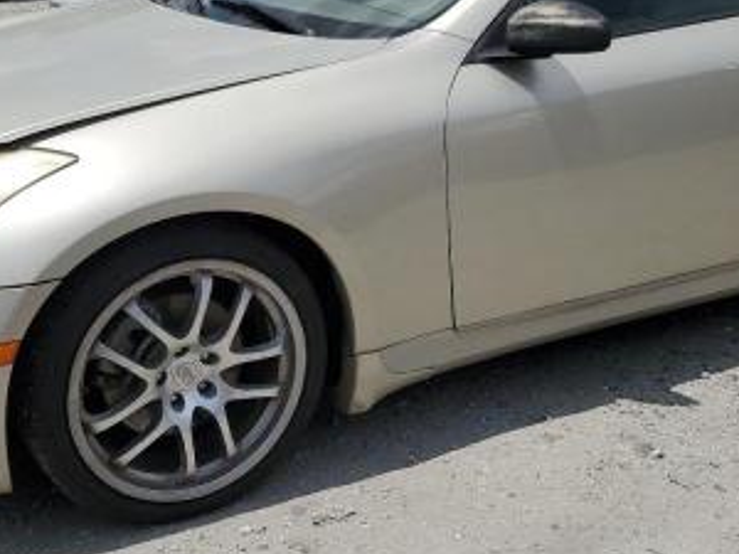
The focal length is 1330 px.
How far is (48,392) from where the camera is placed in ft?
9.83

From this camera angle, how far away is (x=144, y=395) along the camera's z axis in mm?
3147

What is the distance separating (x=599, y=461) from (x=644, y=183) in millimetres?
784

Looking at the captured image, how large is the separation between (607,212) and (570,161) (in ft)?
0.68

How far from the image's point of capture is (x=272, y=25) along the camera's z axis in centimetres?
377

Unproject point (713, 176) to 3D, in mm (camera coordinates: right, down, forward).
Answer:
(1000, -294, 3848)

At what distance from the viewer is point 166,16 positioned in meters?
4.02

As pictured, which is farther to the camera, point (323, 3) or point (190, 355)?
point (323, 3)

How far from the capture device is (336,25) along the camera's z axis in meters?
3.67

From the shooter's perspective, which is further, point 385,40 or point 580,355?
point 580,355

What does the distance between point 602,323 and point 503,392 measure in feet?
1.18

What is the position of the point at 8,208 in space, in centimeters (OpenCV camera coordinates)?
(-79, -15, 293)

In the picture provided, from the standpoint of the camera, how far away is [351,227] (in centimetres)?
326

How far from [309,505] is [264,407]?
27 cm

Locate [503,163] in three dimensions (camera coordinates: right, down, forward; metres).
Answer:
(0.35, -0.30, 3.46)

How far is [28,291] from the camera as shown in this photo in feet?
9.51

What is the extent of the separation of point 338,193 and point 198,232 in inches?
14.2

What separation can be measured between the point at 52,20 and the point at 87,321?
1531 millimetres

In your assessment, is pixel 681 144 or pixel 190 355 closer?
pixel 190 355

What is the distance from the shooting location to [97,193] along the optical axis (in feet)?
9.70

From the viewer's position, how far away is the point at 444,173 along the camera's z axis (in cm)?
337
